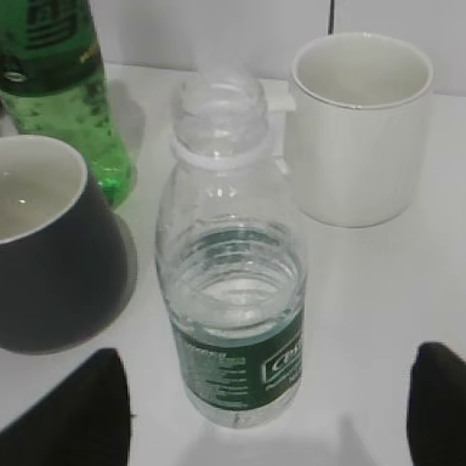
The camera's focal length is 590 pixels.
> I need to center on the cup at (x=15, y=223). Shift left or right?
Left for the cup at (x=15, y=223).
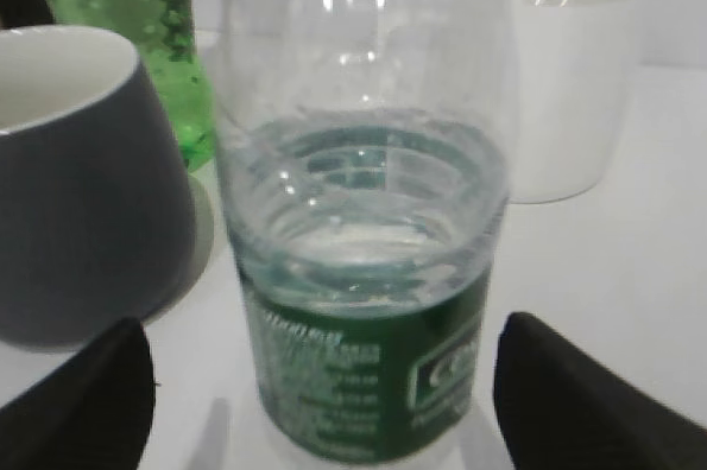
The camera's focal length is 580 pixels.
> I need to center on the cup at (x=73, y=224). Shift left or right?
Left for the cup at (x=73, y=224).
